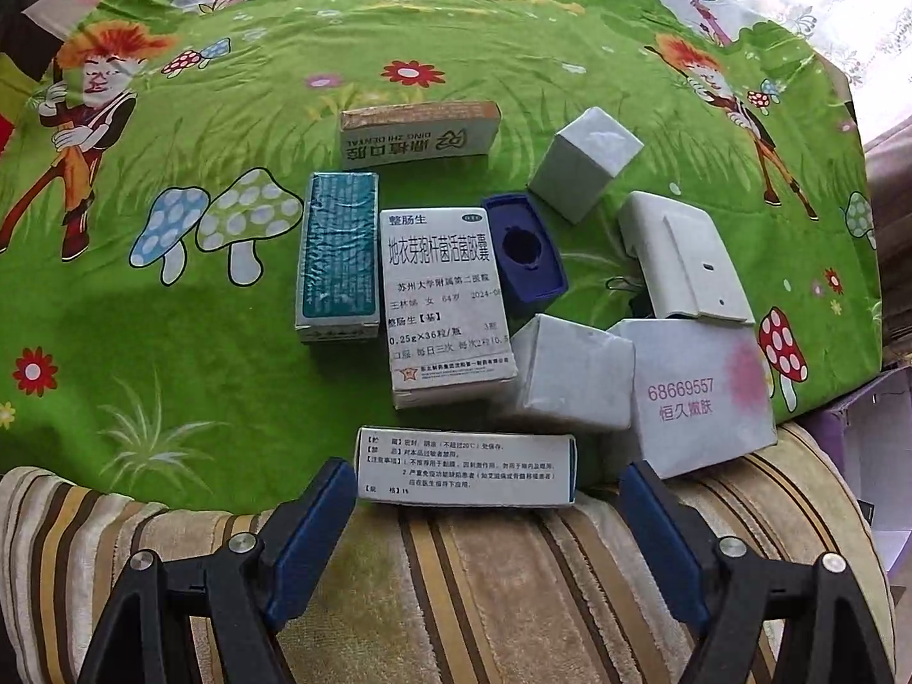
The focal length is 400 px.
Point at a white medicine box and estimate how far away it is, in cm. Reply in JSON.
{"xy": [465, 469], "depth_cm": 12.5}
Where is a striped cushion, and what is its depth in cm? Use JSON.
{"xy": [492, 618], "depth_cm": 9.9}
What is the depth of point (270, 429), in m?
0.142
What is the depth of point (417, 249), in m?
0.132
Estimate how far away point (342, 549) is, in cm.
11.1
